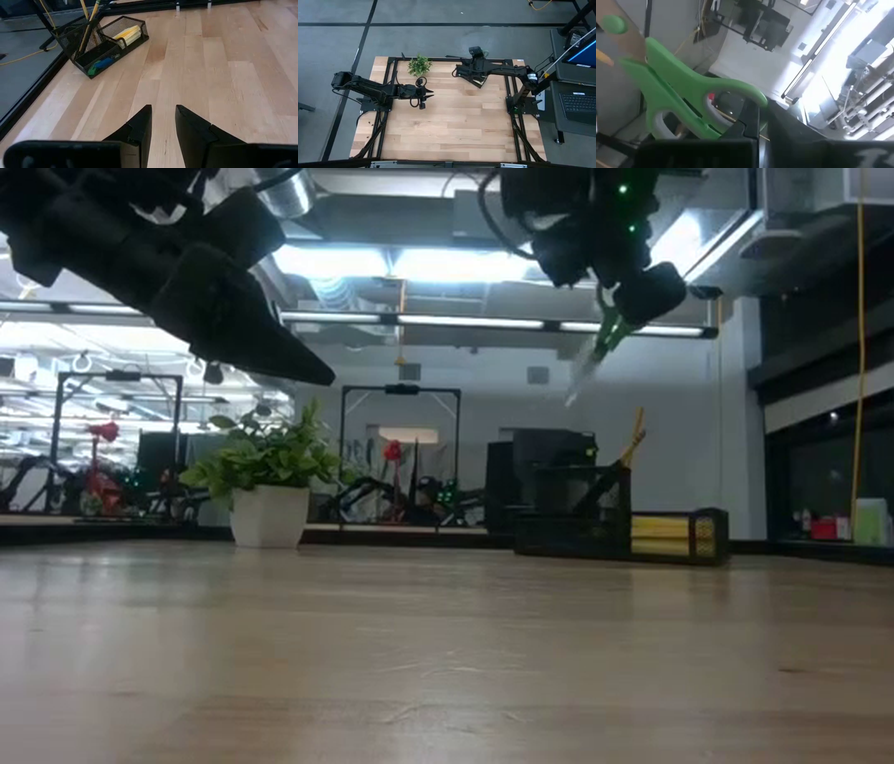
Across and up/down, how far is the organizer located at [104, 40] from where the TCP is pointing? 0.135 m to the left; 0.032 m up
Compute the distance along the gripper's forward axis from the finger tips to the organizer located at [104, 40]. 0.332 m
